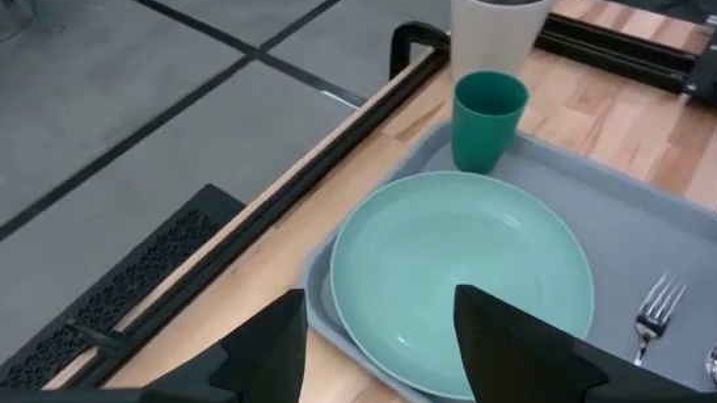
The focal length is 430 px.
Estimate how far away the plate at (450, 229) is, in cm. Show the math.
Actual size ≈ 25.0 cm
Edge pixels: (350, 335), (559, 219)
Size in pixels = √((559 − 350)² + (335 − 219)²) = 239 px
Depth = focal length × actual size / size in pixels = 430 × 25.0 / 239 = 45.0 cm
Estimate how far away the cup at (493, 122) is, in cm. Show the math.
Actual size ≈ 6.8 cm
Edge pixels: (452, 120), (517, 124)
Size in pixels = √((517 − 452)² + (124 − 120)²) = 65 px
Depth = focal length × actual size / size in pixels = 430 × 6.8 / 65 = 45.0 cm
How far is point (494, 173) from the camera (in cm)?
52.6
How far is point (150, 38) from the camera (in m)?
2.385
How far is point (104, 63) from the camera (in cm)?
227.4
